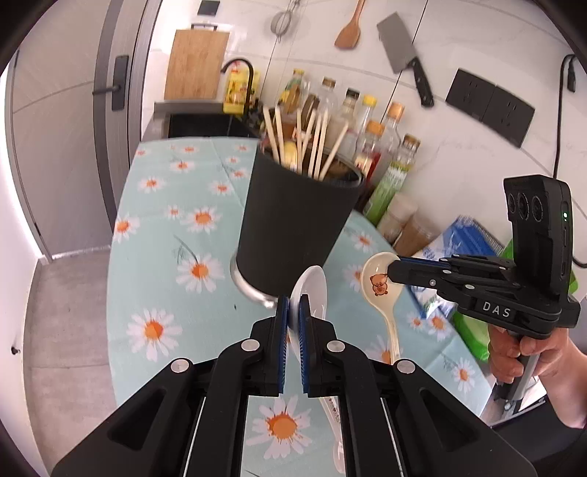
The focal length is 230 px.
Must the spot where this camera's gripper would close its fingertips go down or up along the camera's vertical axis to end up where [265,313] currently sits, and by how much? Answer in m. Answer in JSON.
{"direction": "down", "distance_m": 0.043}

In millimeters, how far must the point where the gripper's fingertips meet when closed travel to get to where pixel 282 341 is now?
47

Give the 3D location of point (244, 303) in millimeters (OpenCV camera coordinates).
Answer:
(-59, 68, 253)

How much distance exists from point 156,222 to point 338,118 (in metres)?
0.457

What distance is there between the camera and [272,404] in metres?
0.176

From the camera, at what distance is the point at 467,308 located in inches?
4.36

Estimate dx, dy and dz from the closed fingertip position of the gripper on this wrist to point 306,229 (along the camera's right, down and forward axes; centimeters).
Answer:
(1.0, -4.8, 6.3)

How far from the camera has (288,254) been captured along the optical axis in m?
0.214

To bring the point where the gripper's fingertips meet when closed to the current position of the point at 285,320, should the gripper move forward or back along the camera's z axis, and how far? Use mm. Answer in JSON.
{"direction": "back", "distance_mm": 32}

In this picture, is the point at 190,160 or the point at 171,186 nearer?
the point at 171,186

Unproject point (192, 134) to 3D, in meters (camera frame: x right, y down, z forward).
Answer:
(-0.478, -0.518, 0.887)

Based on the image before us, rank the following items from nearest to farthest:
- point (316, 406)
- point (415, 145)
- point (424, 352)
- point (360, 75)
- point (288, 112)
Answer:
point (316, 406) < point (424, 352) < point (415, 145) < point (360, 75) < point (288, 112)

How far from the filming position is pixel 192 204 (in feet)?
1.166

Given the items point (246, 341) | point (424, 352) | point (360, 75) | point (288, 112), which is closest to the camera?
point (246, 341)

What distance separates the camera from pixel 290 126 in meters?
0.603

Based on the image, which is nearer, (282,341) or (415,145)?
(282,341)

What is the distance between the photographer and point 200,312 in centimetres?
22.7

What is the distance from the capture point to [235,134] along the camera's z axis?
2.972ft

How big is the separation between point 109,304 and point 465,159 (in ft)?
1.912

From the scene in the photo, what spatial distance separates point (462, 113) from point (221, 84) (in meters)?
1.002

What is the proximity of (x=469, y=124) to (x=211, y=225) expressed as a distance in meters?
0.490

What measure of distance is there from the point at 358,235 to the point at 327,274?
0.139 m

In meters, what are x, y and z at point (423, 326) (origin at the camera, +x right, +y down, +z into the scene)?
(0.198, 0.125, 0.295)

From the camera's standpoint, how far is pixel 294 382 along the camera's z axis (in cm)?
19.9

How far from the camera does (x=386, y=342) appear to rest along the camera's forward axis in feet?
0.856

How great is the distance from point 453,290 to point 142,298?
297mm

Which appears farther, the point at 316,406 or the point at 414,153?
the point at 414,153
